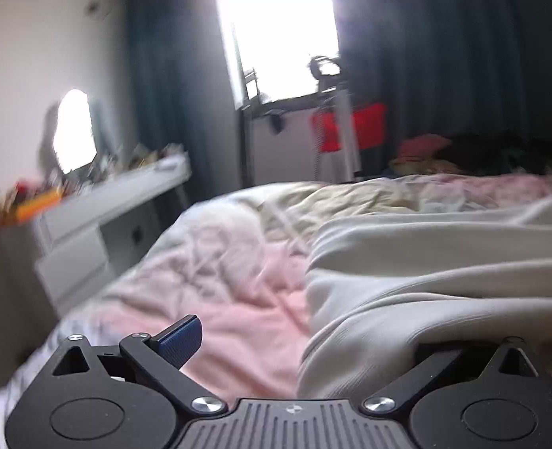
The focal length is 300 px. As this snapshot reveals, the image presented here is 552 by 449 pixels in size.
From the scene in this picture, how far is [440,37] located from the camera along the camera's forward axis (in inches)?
46.36

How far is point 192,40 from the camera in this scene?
1564 mm

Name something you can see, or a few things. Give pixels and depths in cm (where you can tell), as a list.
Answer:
- white desk [106,205]: 113.7 cm
- bright window [280,31]
- cream-white garment [431,273]

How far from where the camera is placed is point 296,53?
159.4 centimetres

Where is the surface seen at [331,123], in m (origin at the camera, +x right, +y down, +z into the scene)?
(0.236, -0.441, 1.219)

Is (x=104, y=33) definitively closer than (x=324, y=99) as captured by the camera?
No

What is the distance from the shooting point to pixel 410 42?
1.245m

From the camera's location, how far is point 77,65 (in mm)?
1273

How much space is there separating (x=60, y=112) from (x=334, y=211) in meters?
1.555

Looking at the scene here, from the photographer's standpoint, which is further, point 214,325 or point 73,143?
point 73,143

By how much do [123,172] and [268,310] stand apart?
1.326 m

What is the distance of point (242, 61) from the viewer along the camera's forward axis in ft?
5.592

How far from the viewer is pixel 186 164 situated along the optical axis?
173.2 cm

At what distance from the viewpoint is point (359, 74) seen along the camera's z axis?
1391 millimetres

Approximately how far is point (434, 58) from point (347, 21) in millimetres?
514

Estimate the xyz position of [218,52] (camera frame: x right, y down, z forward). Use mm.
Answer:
(-369, -1074, 1592)

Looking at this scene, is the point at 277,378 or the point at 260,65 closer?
the point at 277,378

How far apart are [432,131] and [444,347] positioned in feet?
5.261
